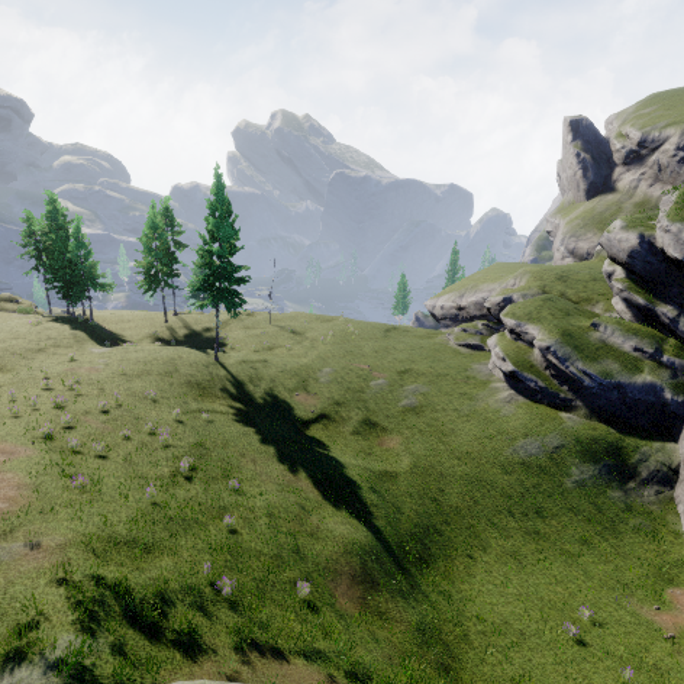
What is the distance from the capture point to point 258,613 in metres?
15.5

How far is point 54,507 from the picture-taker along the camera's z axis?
52.6ft

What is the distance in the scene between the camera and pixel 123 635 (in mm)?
11293

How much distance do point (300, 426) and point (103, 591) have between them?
19968 mm

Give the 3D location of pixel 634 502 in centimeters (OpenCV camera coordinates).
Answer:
(1712, 961, 2823)

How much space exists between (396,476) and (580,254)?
44.7m

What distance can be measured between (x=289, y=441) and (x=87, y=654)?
19.6 m

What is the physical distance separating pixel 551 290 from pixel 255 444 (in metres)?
32.9

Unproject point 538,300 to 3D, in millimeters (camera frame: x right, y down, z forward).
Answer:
(16546, -3294, 41258)

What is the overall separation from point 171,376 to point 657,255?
3581cm

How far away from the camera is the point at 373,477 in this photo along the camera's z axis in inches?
1100

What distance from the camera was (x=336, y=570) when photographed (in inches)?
777

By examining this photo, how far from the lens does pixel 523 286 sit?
49.3m

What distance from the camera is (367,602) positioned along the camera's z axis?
1909 cm

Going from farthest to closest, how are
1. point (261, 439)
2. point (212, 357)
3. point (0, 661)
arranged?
1. point (212, 357)
2. point (261, 439)
3. point (0, 661)

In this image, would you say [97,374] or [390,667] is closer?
[390,667]

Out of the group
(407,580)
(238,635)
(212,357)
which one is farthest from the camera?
(212,357)

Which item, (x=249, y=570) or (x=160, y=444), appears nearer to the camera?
(x=249, y=570)

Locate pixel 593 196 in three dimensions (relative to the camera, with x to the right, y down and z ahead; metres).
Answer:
(33.22, -19.06, 66.05)

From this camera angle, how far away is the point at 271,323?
2186 inches

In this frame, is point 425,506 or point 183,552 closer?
point 183,552

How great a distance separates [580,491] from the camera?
93.6 feet

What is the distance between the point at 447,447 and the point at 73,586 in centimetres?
2459
